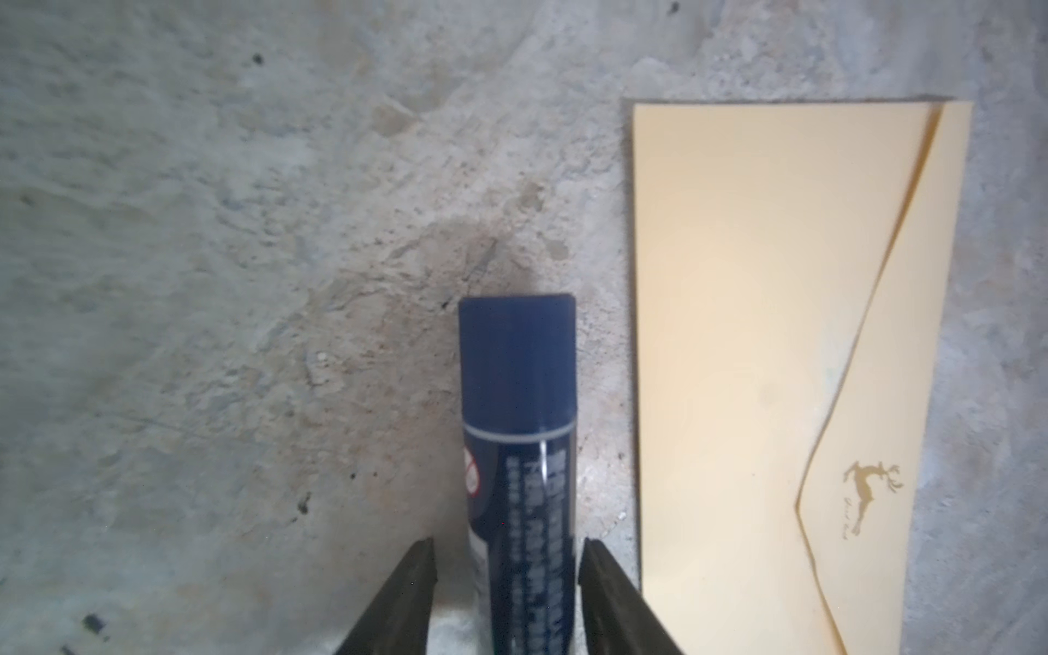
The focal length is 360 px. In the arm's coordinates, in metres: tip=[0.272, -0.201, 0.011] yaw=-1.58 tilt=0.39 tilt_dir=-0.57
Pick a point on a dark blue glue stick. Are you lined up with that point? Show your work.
Dark blue glue stick: pixel (517, 397)
Spot straight below the gripper: (503, 560)
Offset right in the image ≈ -0.001 m
Offset up in the image ≈ 0.045 m
Image right, in the arm's axes = (cos(yaw), sin(yaw)) = (cos(-1.58), sin(-1.58)) = (-0.009, -1.000)
Image up, in the arm's axes = (-sin(yaw), cos(yaw)) = (1.000, -0.009)
Move = offset right × image right + offset up × image up = -0.001 × (-0.009, -1.000) + 0.045 × (1.000, -0.009) = (0.045, 0.001) m
New position = tip + move = (0.272, -0.201) + (0.045, 0.001) = (0.317, -0.200) m
Length of the move = √(0.045² + 0.001²) = 0.045 m
Lined up (within 0.02 m)? 0.045 ≥ 0.02, so no
